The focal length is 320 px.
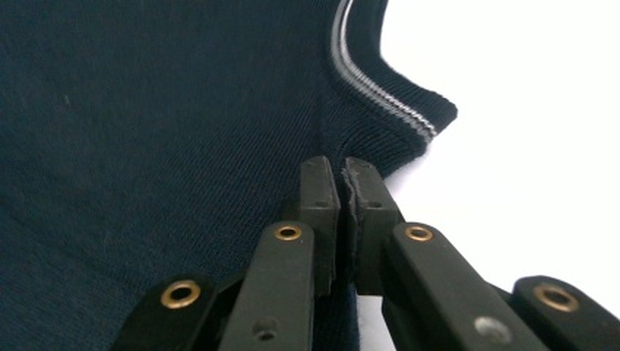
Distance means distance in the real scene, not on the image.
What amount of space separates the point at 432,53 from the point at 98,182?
16.8 centimetres

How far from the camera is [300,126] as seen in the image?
120 millimetres

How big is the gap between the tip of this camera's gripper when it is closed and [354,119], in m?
0.029

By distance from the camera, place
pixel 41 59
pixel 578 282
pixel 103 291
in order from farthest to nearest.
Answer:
pixel 41 59 → pixel 578 282 → pixel 103 291

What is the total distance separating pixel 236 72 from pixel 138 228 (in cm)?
8.3

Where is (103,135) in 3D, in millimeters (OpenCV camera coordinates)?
(-79, -15, 121)

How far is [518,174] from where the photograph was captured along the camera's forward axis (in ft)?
0.436

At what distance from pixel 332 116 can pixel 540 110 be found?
0.108 meters

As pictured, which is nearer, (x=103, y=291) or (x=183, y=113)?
(x=103, y=291)

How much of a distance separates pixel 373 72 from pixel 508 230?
0.082 meters

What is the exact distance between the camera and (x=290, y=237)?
6.8 cm

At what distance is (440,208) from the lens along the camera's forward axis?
4.91 inches

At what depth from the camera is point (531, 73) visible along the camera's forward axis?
0.542ft

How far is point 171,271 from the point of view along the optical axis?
92mm

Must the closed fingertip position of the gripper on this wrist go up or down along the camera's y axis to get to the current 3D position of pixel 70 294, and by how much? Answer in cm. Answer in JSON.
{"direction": "down", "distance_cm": 2.8}

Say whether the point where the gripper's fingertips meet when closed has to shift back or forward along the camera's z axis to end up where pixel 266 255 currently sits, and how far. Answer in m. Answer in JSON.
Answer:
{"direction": "back", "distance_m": 0.050}

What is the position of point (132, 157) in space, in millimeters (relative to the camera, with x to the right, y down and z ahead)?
(-63, -6, 113)

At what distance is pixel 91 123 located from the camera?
4.94 inches

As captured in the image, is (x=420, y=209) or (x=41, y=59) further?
(x=41, y=59)

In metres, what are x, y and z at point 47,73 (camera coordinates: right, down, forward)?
(-0.124, -0.048, 0.149)

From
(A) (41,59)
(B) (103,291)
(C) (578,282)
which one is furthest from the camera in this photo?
(A) (41,59)

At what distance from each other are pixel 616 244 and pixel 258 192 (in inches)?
5.20

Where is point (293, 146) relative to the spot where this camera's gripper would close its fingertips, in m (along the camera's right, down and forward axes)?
(-0.015, -0.017, 0.001)

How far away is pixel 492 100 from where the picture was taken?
0.155m

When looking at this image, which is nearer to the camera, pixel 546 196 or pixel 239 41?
pixel 546 196

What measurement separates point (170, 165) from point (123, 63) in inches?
3.14

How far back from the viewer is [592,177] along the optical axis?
13.2 centimetres
